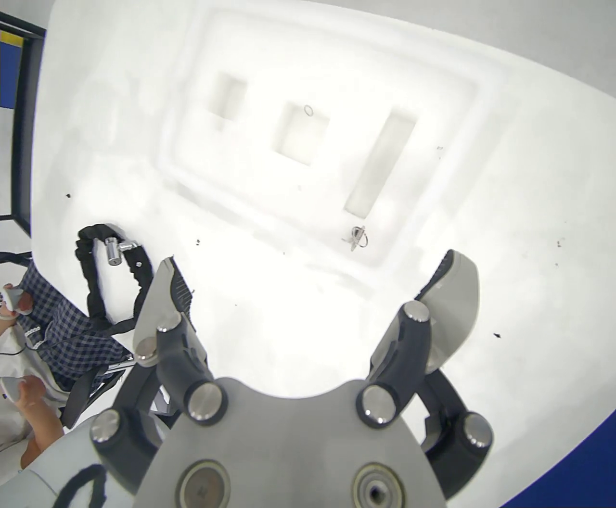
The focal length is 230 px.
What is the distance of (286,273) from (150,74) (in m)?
0.336

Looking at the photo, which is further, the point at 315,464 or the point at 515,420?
the point at 515,420

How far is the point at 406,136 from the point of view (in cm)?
20.3

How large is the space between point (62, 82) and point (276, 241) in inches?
19.33

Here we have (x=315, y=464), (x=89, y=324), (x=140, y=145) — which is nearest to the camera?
(x=315, y=464)

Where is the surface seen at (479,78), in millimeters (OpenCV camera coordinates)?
(156, -145, 190)

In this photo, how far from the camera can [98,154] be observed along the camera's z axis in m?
0.368

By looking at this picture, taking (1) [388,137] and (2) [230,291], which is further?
(2) [230,291]

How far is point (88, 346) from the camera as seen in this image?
60.4 centimetres

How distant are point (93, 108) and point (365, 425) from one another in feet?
1.766

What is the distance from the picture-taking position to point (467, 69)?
18.0 centimetres

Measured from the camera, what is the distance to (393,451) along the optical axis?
0.168ft

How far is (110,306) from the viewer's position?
0.432 metres

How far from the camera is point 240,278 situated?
323mm

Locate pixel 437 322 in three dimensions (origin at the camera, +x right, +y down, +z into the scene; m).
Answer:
(0.049, 0.029, 0.082)

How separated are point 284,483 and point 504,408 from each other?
343 millimetres

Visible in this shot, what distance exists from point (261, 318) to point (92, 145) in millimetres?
405

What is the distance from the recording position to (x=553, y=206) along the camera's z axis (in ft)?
0.652

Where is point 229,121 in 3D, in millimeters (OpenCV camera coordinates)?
(-83, -135, 256)

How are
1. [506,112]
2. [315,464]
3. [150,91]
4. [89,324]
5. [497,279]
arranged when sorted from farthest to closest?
[89,324], [150,91], [497,279], [506,112], [315,464]

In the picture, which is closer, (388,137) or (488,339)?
(388,137)

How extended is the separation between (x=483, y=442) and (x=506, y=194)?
231mm

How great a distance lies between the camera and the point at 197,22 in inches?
10.53
